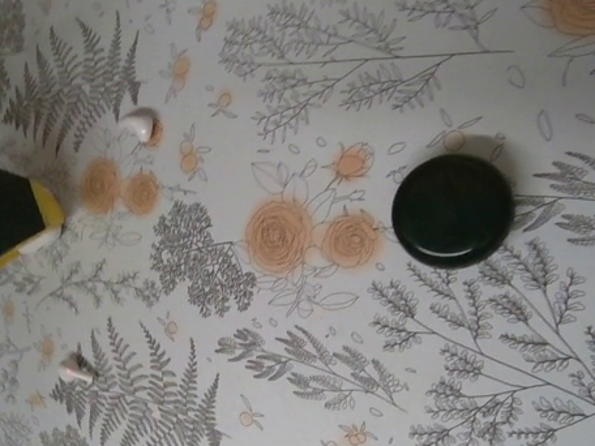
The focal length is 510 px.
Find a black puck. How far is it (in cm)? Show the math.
Location: (454, 200)
Endpoints: (392, 211), (513, 211)
Size in pixels = 513 - 392 = 121 px
Real size ≈ 4.8 cm
Depth = focal length * real size / size in pixels = 510 * 4.8 / 121 = 20.2 cm
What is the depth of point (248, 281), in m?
0.289
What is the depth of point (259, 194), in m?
0.285
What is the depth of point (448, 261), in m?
0.214
